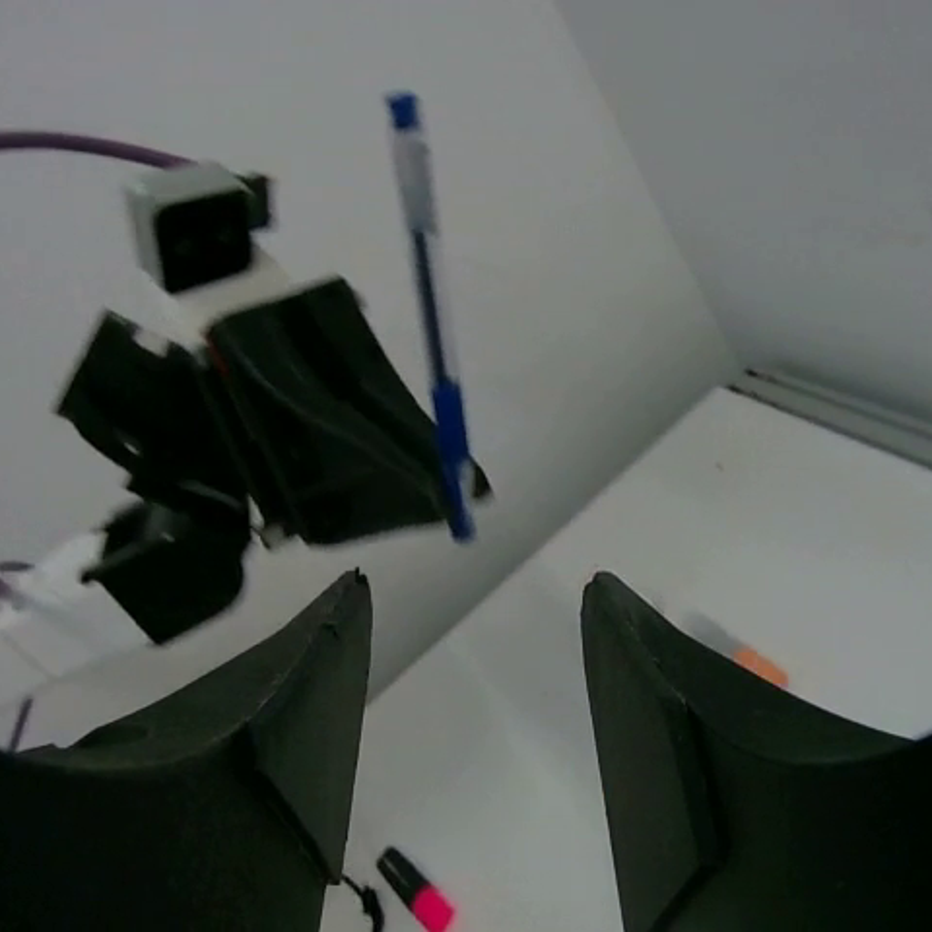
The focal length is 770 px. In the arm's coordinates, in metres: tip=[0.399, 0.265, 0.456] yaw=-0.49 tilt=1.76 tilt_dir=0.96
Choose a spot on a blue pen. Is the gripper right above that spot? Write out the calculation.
Blue pen: pixel (410, 150)
Where the gripper would land: below the image
Offset right in the image ≈ 0.017 m
Offset up in the image ≈ 0.096 m
Image right, in the arm's axes = (cos(yaw), sin(yaw)) = (cos(-0.49), sin(-0.49)) = (0.882, -0.471)
Image up, in the arm's axes = (-sin(yaw), cos(yaw)) = (0.471, 0.882)
Move = offset right × image right + offset up × image up = 0.017 × (0.882, -0.471) + 0.096 × (0.471, 0.882) = (0.060, 0.077) m
Target = tip + move = (0.399, 0.265) + (0.060, 0.077) = (0.459, 0.342) m
Length of the move = √(0.060² + 0.077²) = 0.098 m
Lined up (within 0.02 m)? 0.098 ≥ 0.02, so no
